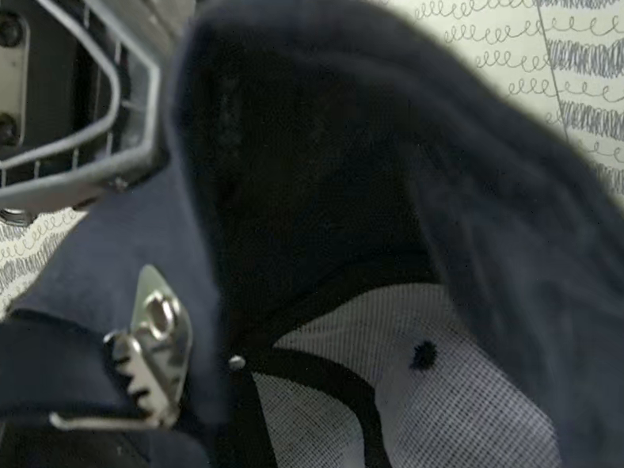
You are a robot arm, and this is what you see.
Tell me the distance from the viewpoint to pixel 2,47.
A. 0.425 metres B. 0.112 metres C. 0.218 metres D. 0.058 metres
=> B
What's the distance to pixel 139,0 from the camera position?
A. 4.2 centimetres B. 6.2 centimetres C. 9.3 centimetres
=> C
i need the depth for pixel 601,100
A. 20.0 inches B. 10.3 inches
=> A
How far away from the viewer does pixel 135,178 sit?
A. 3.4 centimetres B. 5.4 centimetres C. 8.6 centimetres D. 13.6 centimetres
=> C
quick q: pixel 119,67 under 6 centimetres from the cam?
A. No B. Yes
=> A
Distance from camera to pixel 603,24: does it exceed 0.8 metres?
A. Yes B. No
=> B
